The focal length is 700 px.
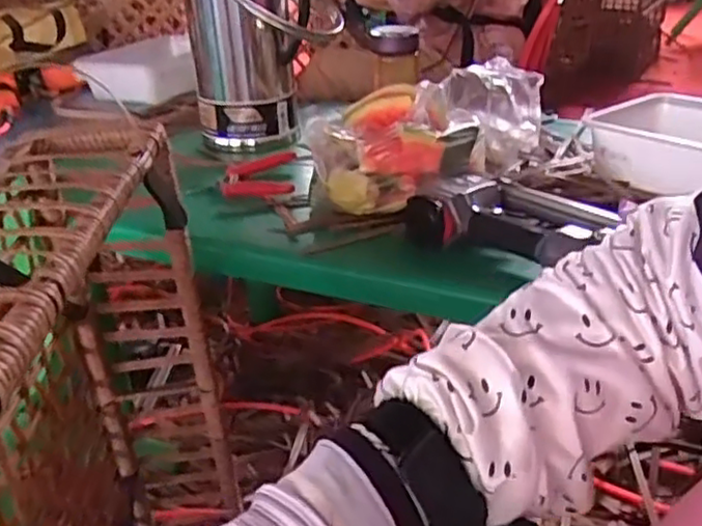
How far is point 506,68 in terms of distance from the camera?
1.000 meters

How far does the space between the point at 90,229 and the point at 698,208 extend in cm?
38.9

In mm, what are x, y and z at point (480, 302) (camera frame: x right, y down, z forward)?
(129, 39, 692)

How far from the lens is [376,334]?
142.0cm

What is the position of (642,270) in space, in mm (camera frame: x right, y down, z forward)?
(129, 3, 301)

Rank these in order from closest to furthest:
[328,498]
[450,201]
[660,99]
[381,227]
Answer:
1. [328,498]
2. [450,201]
3. [381,227]
4. [660,99]

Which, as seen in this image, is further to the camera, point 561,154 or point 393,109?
point 561,154

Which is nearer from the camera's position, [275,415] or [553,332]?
[553,332]

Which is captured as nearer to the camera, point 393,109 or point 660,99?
point 393,109

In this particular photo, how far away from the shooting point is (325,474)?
10.33 inches

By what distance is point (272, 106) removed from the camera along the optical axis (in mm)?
1087

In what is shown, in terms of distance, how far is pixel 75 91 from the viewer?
57.95 inches

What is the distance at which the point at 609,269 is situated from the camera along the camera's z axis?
1.009ft

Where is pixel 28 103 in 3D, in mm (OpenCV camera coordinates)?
(-627, -314, 1424)

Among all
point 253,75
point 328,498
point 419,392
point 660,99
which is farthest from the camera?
point 253,75

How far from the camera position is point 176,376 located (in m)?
0.927

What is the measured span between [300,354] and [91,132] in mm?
902

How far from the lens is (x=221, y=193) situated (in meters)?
0.948

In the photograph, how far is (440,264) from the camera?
0.748m

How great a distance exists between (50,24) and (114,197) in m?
1.222

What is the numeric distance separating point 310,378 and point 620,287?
1.093m

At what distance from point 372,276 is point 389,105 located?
0.226 m

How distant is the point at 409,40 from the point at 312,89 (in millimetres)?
702
